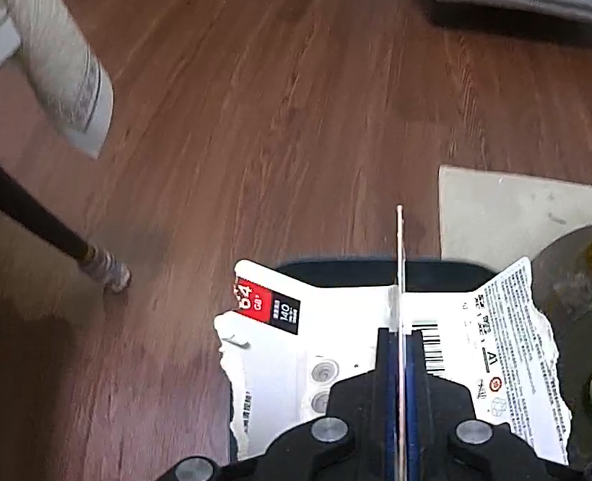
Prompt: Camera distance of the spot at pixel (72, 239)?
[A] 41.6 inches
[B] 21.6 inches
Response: [B]

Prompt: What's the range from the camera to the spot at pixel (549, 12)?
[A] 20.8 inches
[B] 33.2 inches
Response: [B]

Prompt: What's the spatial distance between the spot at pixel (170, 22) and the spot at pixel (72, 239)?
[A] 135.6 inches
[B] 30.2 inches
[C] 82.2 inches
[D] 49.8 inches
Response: [B]

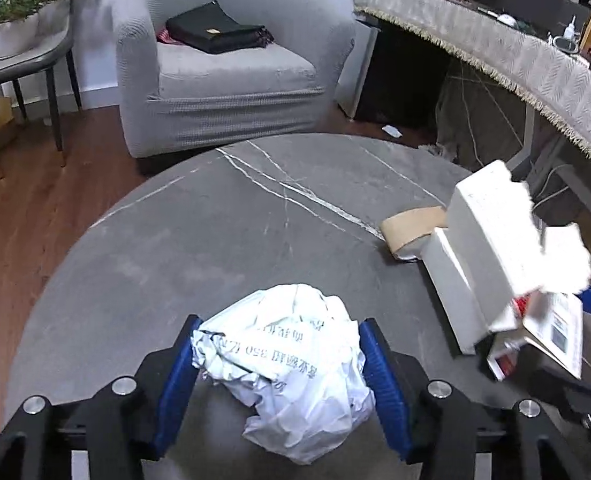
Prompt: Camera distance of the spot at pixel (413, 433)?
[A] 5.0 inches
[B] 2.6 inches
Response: [B]

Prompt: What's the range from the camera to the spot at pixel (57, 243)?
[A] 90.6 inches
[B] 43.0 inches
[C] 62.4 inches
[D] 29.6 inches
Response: [D]

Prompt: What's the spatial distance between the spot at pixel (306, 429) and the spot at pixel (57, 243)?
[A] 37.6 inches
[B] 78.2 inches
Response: [A]

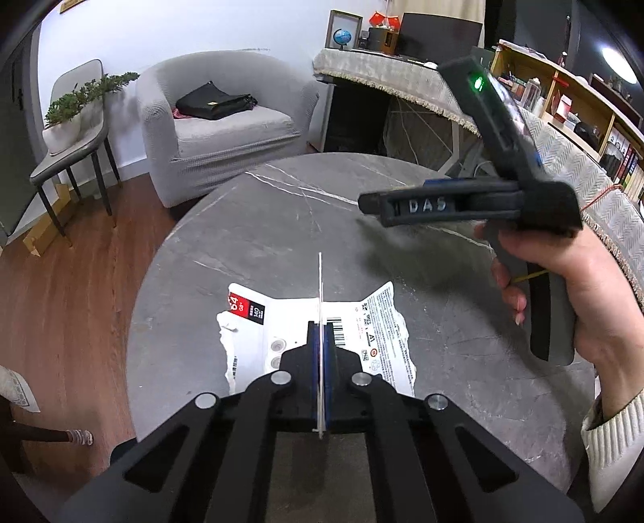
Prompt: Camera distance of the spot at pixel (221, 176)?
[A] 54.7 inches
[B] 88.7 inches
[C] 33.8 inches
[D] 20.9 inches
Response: [C]

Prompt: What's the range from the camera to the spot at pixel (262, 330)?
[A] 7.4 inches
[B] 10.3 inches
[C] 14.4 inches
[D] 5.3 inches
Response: [D]

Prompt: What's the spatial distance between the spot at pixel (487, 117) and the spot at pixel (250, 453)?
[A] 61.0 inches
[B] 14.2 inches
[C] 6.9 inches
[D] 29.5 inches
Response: [C]

